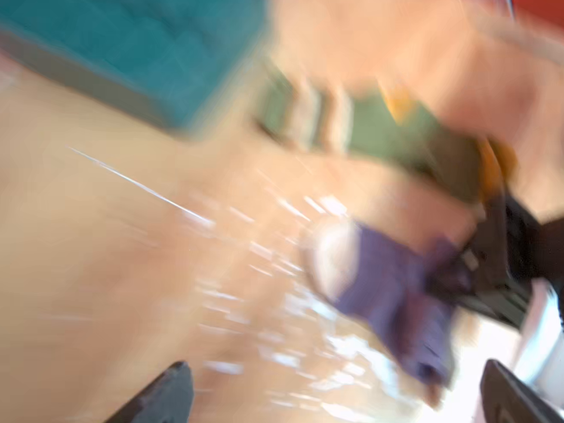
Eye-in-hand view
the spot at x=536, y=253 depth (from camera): 15 cm
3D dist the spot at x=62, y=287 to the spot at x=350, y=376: 29 cm
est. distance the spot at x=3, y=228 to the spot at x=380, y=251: 39 cm
